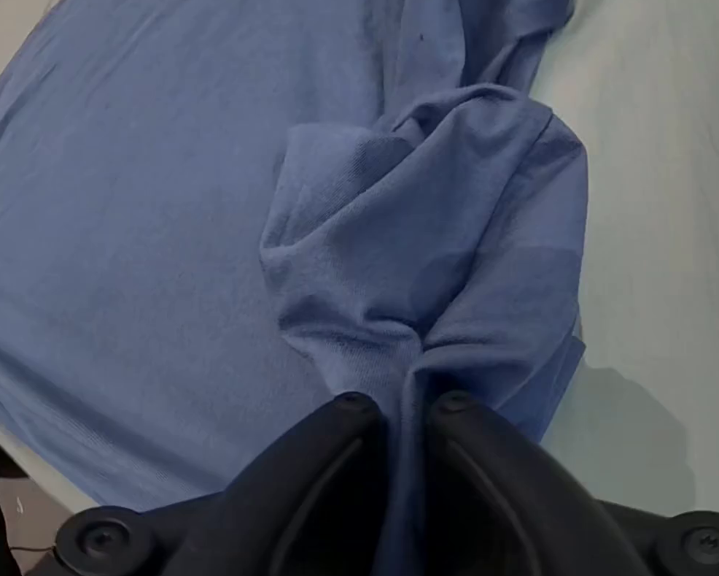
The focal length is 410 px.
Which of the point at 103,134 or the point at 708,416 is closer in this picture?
the point at 708,416

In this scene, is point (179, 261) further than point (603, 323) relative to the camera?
Yes

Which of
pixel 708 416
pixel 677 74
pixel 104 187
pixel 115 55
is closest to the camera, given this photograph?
pixel 708 416

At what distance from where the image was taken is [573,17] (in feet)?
0.586

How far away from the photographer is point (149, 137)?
0.235 metres

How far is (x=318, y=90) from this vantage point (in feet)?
0.675

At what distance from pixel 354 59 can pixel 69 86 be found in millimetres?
273

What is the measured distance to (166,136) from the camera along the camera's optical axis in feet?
0.755

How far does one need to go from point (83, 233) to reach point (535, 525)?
277mm

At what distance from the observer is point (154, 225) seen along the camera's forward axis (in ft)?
0.706

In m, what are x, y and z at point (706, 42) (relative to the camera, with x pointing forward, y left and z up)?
(0.152, -0.204, 0.135)

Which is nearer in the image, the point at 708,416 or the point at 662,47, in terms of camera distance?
the point at 708,416

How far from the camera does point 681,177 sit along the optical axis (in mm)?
145

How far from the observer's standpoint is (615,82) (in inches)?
6.43

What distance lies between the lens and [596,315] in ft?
0.490

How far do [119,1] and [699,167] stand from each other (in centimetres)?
49.4

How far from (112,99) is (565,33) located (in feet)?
1.038

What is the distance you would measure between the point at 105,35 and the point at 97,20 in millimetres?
45

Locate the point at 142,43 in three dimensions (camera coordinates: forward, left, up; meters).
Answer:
(0.264, 0.183, 0.183)

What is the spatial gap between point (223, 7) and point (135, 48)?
0.085 m

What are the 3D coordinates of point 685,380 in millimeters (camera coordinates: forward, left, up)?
(134, -130, -46)

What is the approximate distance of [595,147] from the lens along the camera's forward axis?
160 mm

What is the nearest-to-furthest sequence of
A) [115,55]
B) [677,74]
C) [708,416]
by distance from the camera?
[708,416] → [677,74] → [115,55]
